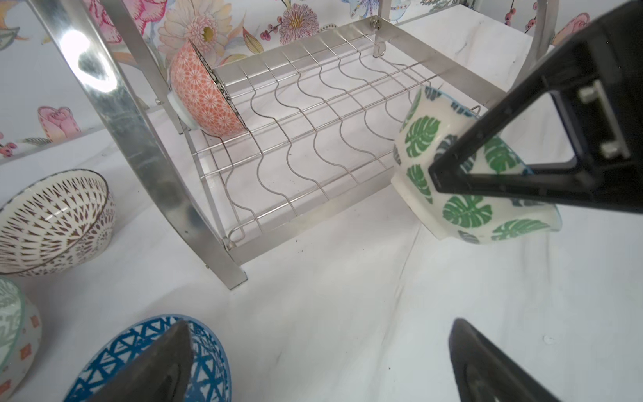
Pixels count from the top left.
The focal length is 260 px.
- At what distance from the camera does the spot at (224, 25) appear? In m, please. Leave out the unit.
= 0.46
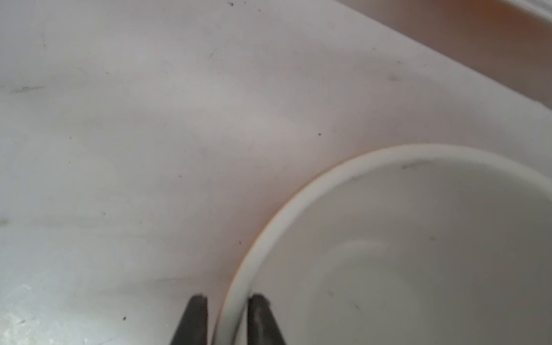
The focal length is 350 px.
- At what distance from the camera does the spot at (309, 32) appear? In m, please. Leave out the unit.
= 0.15
